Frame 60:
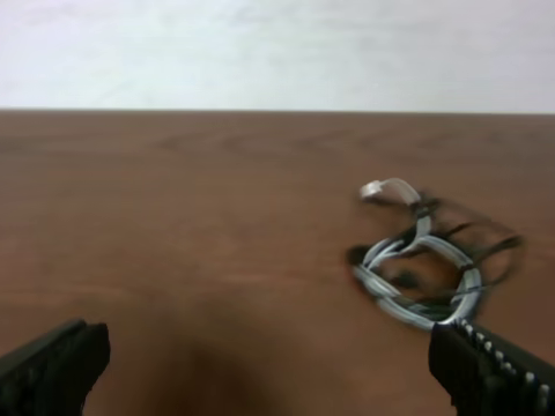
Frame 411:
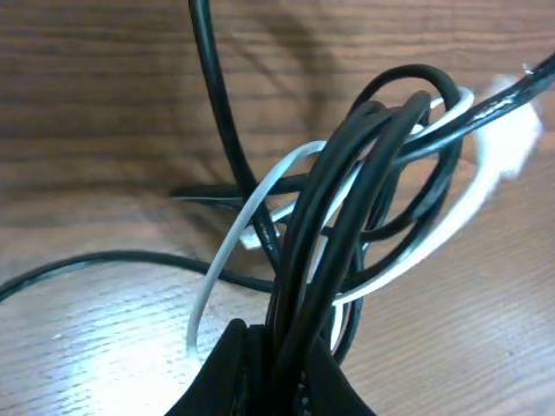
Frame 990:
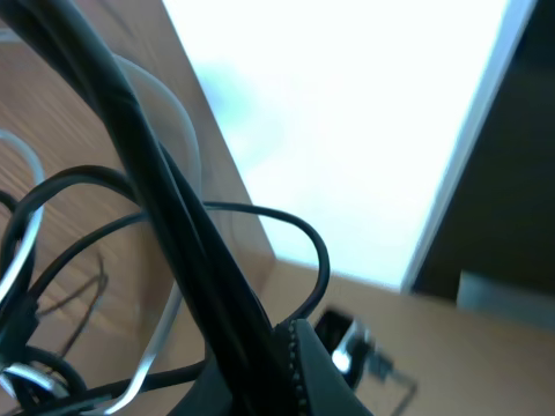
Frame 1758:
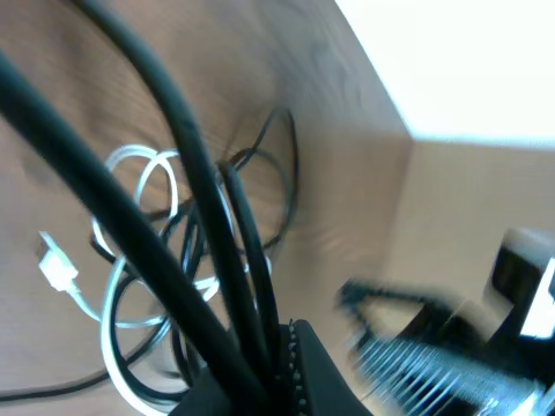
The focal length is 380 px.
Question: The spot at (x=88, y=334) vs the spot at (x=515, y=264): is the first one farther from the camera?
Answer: Yes

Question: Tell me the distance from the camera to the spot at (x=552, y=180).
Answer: 31.3 inches

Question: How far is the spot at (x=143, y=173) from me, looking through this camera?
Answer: 12.5 inches

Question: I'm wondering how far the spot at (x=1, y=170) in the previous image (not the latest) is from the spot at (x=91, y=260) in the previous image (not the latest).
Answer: 5.9 inches

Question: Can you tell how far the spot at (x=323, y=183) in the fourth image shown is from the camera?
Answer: 23.6 inches

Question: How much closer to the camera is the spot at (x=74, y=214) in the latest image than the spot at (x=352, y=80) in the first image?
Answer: 13.6 inches

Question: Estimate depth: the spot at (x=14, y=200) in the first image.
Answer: 16.1 inches

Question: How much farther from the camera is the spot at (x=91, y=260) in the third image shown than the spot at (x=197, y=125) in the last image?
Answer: 2.7 inches

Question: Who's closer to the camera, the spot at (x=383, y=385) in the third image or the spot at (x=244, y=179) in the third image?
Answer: The spot at (x=244, y=179) in the third image

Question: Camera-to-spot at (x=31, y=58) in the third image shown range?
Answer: 12.0 inches

